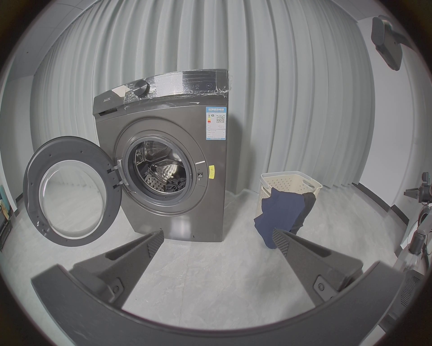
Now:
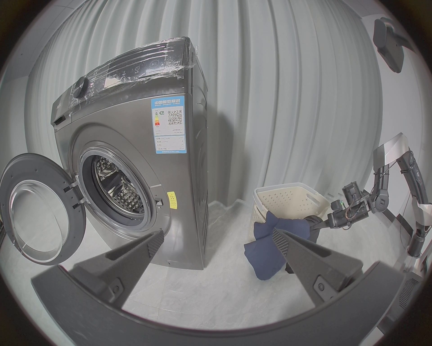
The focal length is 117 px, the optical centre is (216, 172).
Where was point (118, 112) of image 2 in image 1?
[180, 111]
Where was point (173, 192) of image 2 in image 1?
[213, 166]
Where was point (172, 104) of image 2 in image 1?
[219, 111]
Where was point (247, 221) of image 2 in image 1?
[254, 205]
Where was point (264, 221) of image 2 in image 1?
[269, 196]
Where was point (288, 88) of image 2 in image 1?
[286, 94]
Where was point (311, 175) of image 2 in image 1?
[307, 167]
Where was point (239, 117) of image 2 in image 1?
[247, 118]
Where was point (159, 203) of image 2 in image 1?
[200, 175]
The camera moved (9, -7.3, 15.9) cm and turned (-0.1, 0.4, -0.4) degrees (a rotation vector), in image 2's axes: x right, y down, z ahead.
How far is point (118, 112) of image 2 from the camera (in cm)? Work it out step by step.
Match in image 1: (180, 111)
Lens distortion: too large to triangulate
Depth by eye ≈ 18.7 cm
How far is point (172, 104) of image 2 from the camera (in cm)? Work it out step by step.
Match in image 1: (219, 111)
Lens distortion: too large to triangulate
Depth by eye ≈ 18.7 cm
